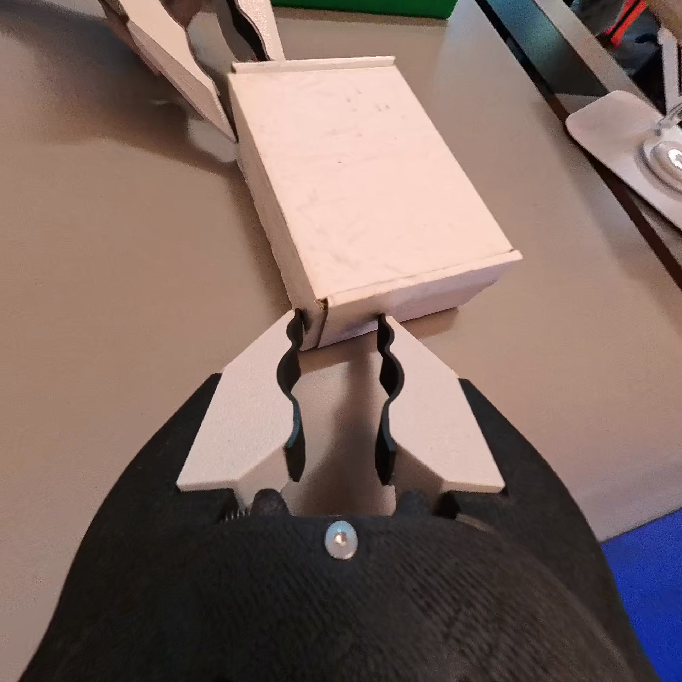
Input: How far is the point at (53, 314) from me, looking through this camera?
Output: approx. 143 millimetres
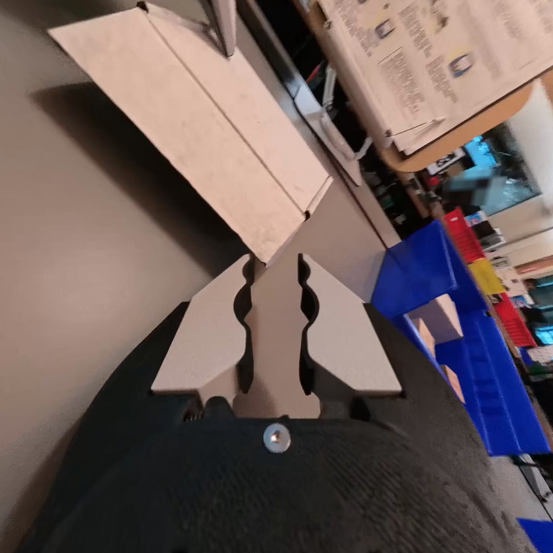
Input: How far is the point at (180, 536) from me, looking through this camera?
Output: approx. 38 millimetres
